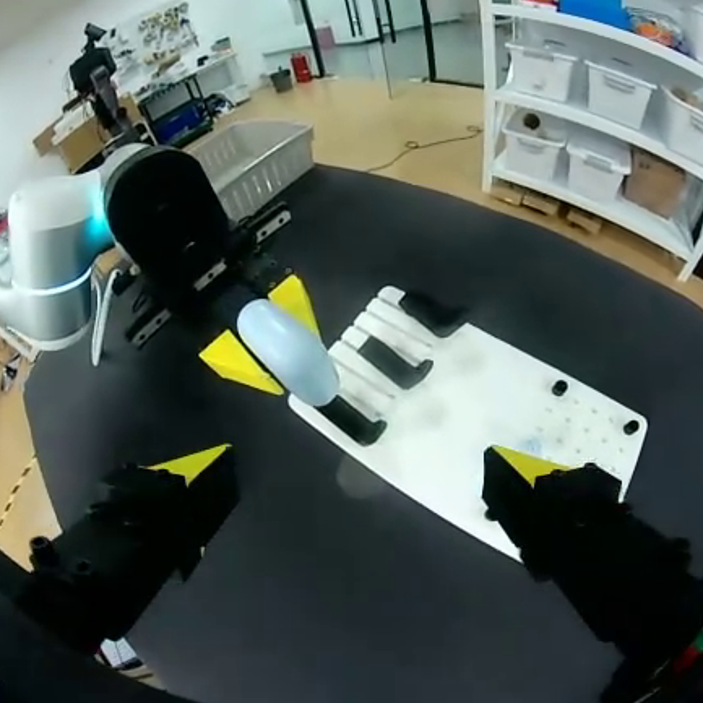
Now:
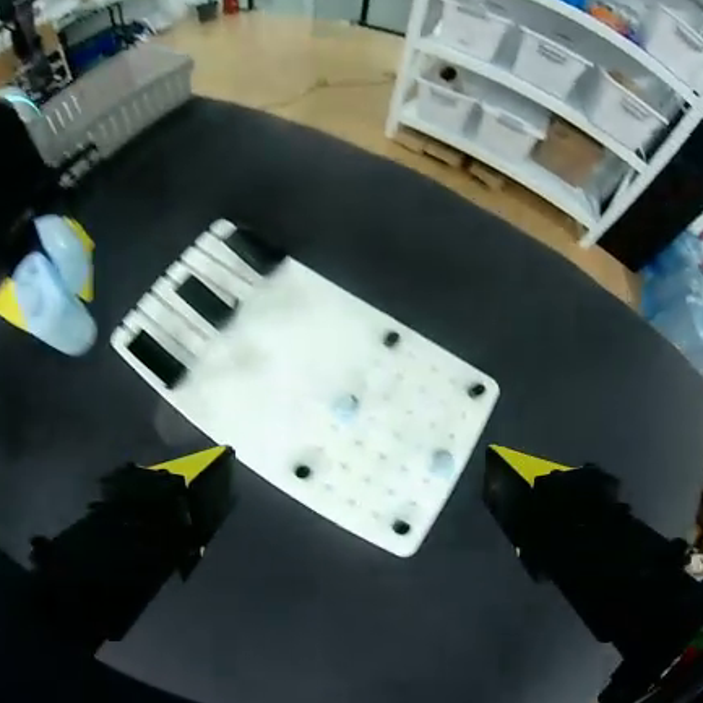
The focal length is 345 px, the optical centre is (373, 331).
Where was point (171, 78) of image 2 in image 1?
[295, 147]
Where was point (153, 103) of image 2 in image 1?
[281, 171]
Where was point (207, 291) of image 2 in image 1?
[391, 353]
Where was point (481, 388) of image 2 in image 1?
[635, 425]
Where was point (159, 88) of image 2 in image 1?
[286, 157]
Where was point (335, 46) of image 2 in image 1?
[412, 104]
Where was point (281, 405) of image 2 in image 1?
[469, 454]
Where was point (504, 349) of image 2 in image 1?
[647, 388]
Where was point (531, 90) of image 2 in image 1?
[608, 125]
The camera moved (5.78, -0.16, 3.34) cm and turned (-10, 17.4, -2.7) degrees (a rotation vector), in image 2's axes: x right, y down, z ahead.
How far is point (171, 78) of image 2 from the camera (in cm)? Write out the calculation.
Same point in image 1: (295, 147)
Lens distortion: too large to triangulate
Depth ≈ 33.2 cm
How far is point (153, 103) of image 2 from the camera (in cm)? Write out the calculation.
Same point in image 1: (281, 171)
Lens distortion: too large to triangulate
Depth ≈ 33.7 cm
